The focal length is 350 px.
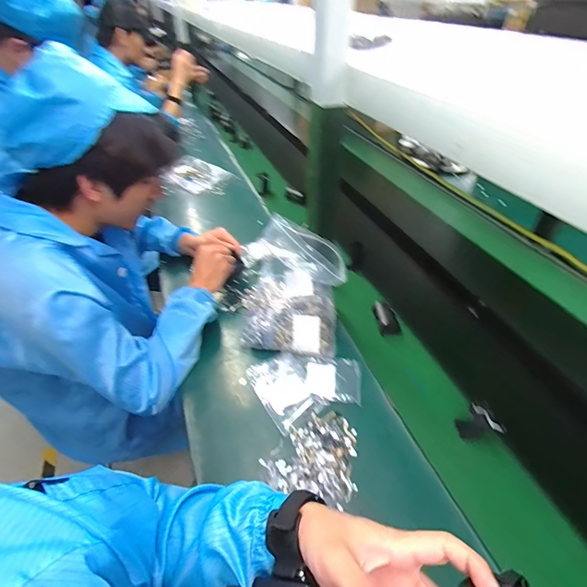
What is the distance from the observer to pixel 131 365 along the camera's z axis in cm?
57.7

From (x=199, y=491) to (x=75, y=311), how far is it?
1.108ft

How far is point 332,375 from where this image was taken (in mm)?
635

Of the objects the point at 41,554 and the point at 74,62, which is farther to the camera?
the point at 74,62

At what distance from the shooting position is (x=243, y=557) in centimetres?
33.2

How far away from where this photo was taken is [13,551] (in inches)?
8.84

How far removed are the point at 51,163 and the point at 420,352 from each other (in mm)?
729

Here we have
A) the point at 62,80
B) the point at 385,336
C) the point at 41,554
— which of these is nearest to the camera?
the point at 41,554

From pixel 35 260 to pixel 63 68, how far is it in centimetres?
26.9

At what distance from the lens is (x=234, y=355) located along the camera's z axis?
685mm

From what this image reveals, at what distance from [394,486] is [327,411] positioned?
0.146 meters

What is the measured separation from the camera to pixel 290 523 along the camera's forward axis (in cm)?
31.6

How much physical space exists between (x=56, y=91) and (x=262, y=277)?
0.429m

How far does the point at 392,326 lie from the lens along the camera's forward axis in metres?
0.719

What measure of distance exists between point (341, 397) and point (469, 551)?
330 mm

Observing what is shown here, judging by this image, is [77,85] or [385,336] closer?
[77,85]

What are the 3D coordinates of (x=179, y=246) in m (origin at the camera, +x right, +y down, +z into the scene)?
(-0.290, -0.119, 0.881)

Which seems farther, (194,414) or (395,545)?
(194,414)

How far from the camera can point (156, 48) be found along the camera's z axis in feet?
6.857

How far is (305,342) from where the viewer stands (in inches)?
26.11

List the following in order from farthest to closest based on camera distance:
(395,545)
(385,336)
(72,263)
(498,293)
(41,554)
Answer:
(498,293)
(385,336)
(72,263)
(395,545)
(41,554)

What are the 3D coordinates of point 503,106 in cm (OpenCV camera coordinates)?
(46.3, -41.2, 76.6)

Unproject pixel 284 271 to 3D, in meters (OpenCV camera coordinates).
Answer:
(-0.017, -0.043, 0.680)
